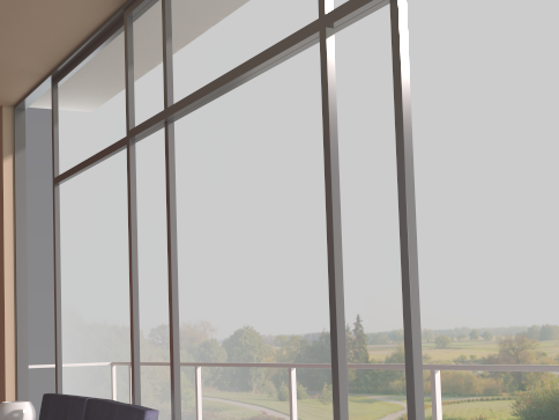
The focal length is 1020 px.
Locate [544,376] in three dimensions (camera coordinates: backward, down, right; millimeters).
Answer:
(-23343, 3815, 6080)

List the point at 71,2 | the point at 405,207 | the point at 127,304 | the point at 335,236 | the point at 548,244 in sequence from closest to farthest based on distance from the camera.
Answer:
the point at 405,207, the point at 335,236, the point at 71,2, the point at 548,244, the point at 127,304

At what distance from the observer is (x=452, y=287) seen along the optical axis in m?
24.0

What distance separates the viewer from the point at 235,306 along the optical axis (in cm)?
2505

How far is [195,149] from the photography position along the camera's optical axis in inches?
1014

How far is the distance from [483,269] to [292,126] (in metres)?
5.77

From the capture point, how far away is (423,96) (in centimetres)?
2471

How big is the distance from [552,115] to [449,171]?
8.84ft

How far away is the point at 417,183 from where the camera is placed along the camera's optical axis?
80.3 ft

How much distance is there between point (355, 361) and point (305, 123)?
19.4ft

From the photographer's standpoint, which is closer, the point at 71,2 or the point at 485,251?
the point at 71,2

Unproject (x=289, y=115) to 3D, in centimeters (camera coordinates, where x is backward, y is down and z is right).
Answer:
(-2535, -232, 24)

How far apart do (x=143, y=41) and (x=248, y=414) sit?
18998 millimetres

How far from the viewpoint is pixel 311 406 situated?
24382 mm

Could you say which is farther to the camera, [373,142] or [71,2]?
[373,142]

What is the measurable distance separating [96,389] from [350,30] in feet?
35.8

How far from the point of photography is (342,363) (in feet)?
12.2

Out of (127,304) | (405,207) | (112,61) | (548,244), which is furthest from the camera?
(127,304)

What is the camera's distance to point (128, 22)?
232 inches

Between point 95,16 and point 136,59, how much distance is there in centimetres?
96

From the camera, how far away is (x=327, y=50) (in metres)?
3.87

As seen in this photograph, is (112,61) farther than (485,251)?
No

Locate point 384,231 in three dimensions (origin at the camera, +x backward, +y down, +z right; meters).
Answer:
(-24.51, 0.53, 2.50)
